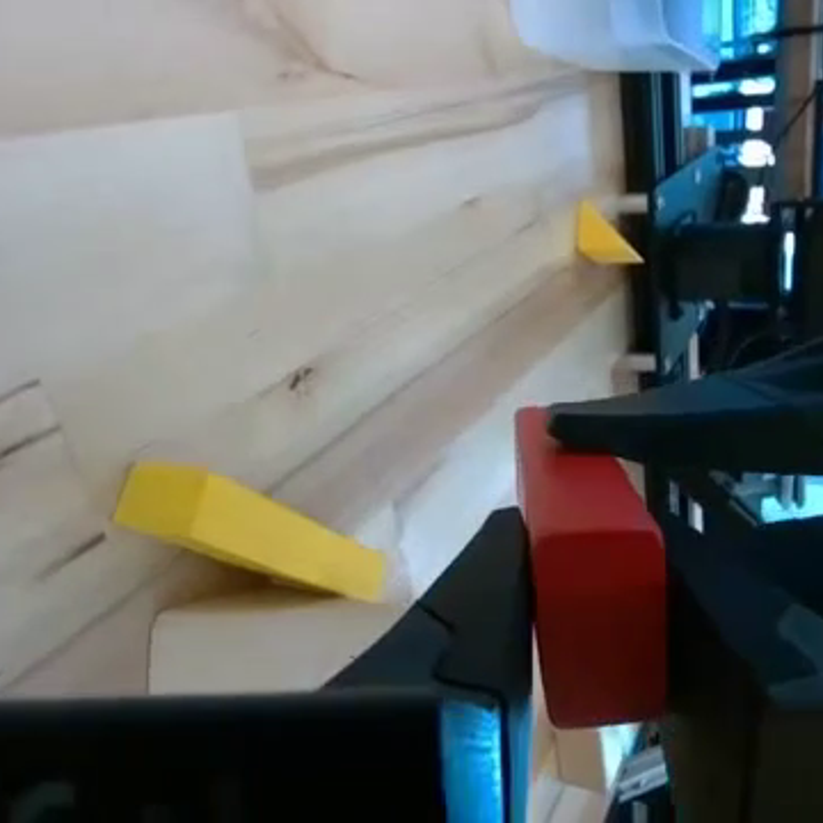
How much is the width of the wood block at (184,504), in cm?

1.5 centimetres.

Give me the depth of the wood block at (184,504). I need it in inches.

6.2 inches.

